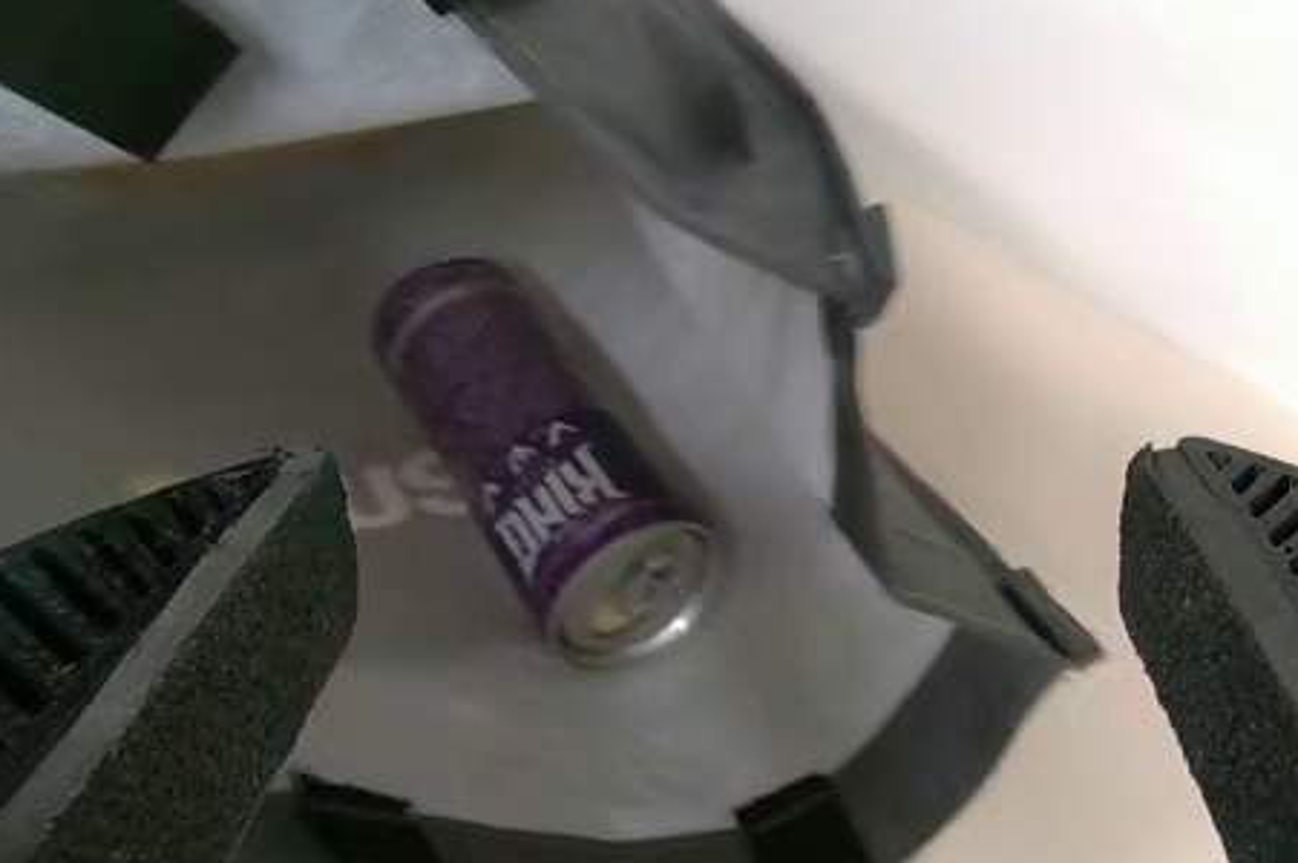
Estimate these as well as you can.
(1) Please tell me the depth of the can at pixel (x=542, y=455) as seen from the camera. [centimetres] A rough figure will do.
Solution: 33 cm
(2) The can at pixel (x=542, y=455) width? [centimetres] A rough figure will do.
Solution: 5 cm
